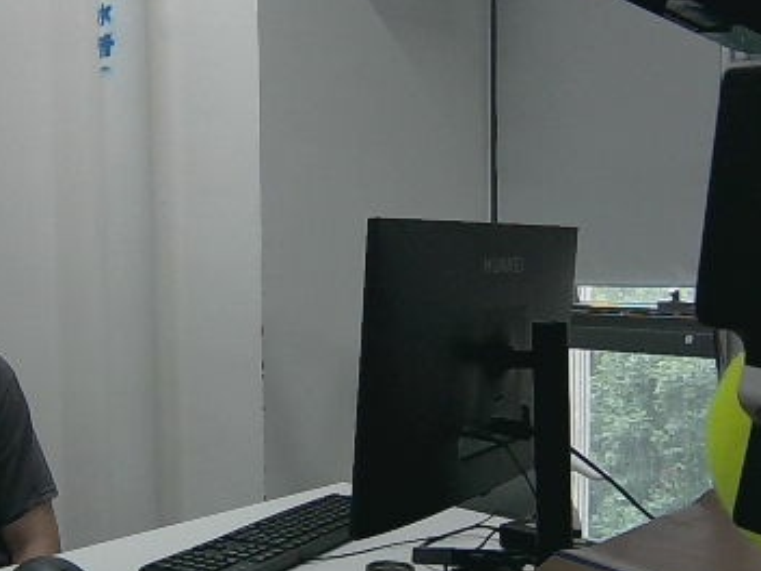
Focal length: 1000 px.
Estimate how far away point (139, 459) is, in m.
2.53
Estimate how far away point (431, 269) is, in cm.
103.8
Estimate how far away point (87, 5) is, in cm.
255.4
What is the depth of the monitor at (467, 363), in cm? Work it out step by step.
Real size ≈ 31.7 cm
Edge pixels: (461, 503), (474, 224)
Size in pixels = √((474 − 461)² + (503 − 224)²) = 279 px
Distance from the camera = focal length × real size ÷ size in pixels = 1000 × 31.7 ÷ 279 = 113.6 cm
